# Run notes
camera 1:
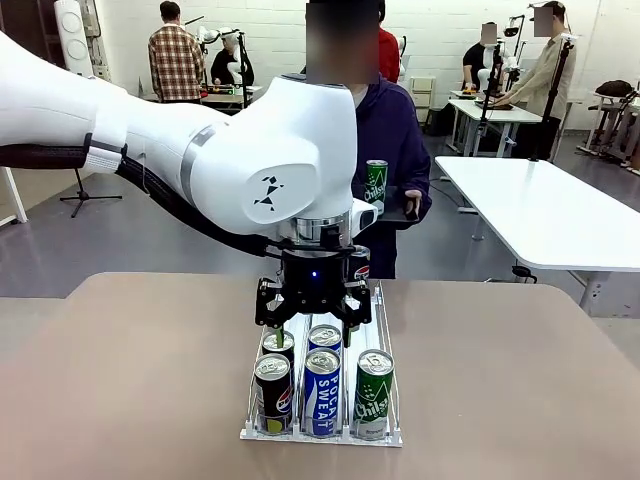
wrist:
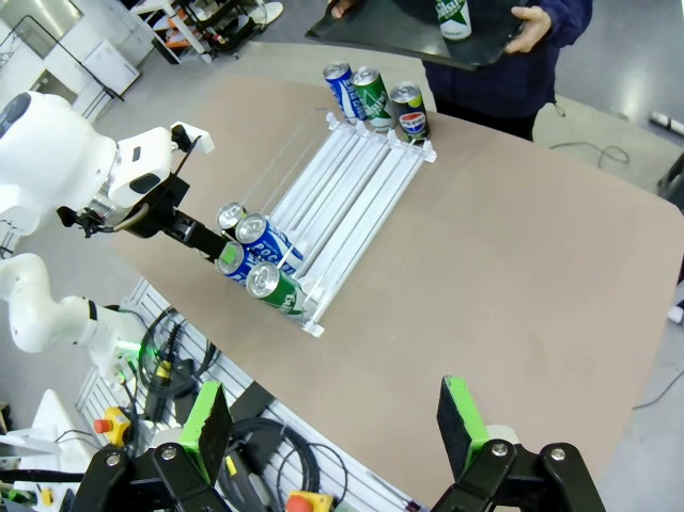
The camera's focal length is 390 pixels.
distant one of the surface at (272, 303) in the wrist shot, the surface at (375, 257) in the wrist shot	the surface at (375, 257) in the wrist shot
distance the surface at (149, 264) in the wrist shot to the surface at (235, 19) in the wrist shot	2.74 meters
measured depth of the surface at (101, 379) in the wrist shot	0.95 meters
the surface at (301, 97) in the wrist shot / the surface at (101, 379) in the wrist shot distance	0.95 meters
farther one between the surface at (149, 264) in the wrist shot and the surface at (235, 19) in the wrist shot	the surface at (235, 19) in the wrist shot
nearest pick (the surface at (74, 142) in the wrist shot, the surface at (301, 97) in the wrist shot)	the surface at (74, 142) in the wrist shot
